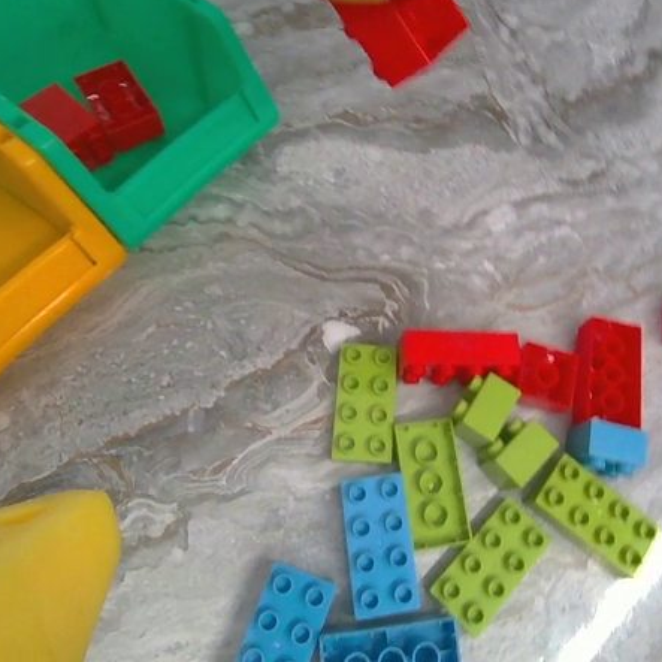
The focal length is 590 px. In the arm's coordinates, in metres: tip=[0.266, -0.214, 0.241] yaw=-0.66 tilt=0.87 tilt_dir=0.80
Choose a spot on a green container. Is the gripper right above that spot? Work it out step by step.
Green container: at (14, 20)
Spot straight below the gripper: (347, 549)
Gap right in the image ~ -0.216 m
Gap up in the image ~ 0.293 m
Image right, in the arm's axes = (cos(yaw), sin(yaw)) = (cos(-0.66), sin(-0.66)) = (0.790, -0.613)
Image up, in the arm's axes = (-sin(yaw), cos(yaw)) = (0.613, 0.790)
Move = gap right * image right + gap up * image up = -0.216 * (0.790, -0.613) + 0.293 * (0.613, 0.790) = (0.009, 0.364) m
New position = tip + move = (0.266, -0.214) + (0.009, 0.364) = (0.275, 0.150) m
Length of the move = sqrt(0.009**2 + 0.364**2) = 0.364 m
Lined up (within 0.02 m)? 0.364 >= 0.02, so no
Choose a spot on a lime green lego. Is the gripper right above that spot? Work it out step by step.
Lime green lego: at (478, 580)
Spot straight below the gripper: (347, 549)
Gap right in the image ~ 0.067 m
Gap up in the image ~ -0.014 m
Image right, in the arm's axes = (cos(yaw), sin(yaw)) = (cos(-0.66), sin(-0.66)) = (0.790, -0.613)
Image up, in the arm's axes = (-sin(yaw), cos(yaw)) = (0.613, 0.790)
Move = gap right * image right + gap up * image up = 0.067 * (0.790, -0.613) + (-0.014) * (0.613, 0.790) = (0.044, -0.052) m
New position = tip + move = (0.266, -0.214) + (0.044, -0.052) = (0.310, -0.266) m
Length of the move = sqrt(0.044**2 + (-0.052)**2) = 0.068 m
Lined up (within 0.02 m)? 0.068 >= 0.02, so no
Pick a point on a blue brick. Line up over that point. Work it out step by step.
Blue brick: at (380, 546)
Spot straight below the gripper: (347, 549)
Gap right in the image ~ 0.015 m
Gap up in the image ~ 0.002 m
Image right, in the arm's axes = (cos(yaw), sin(yaw)) = (cos(-0.66), sin(-0.66)) = (0.790, -0.613)
Image up, in the arm's axes = (-sin(yaw), cos(yaw)) = (0.613, 0.790)
Move = gap right * image right + gap up * image up = 0.015 * (0.790, -0.613) + 0.002 * (0.613, 0.790) = (0.013, -0.008) m
New position = tip + move = (0.266, -0.214) + (0.013, -0.008) = (0.279, -0.222) m
Length of the move = sqrt(0.013**2 + (-0.008)**2) = 0.015 m
Lined up before moving (within 0.02 m)? 0.015 < 0.02, so yes
